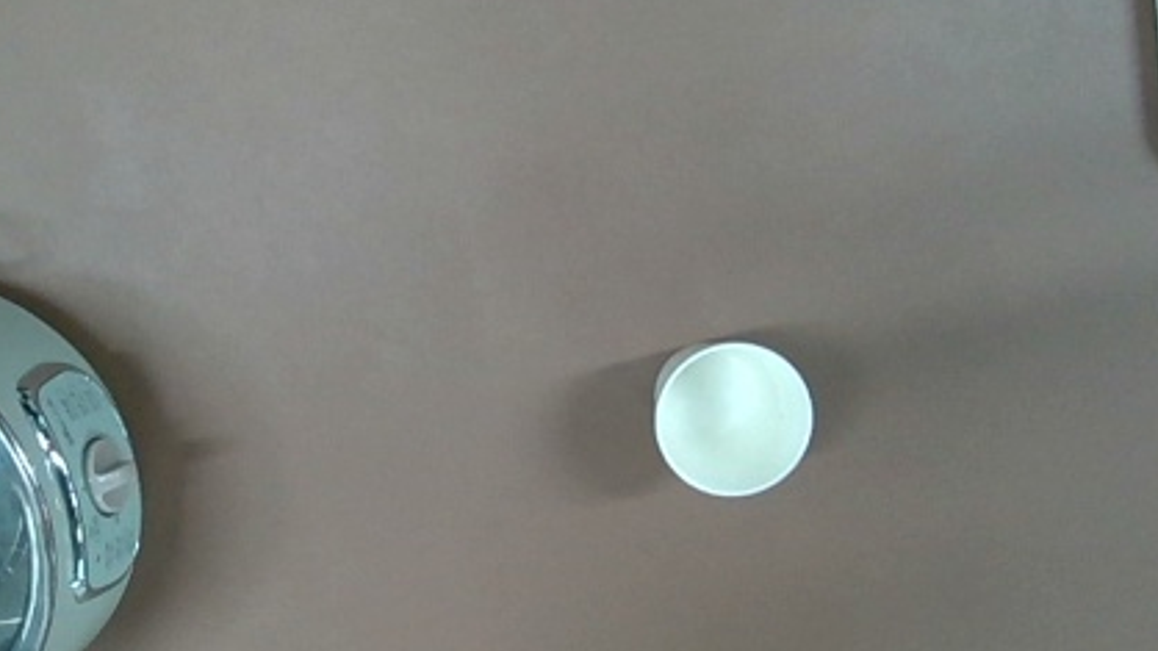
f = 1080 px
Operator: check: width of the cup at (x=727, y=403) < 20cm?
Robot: Yes
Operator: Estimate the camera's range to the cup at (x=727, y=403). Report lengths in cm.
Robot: 54
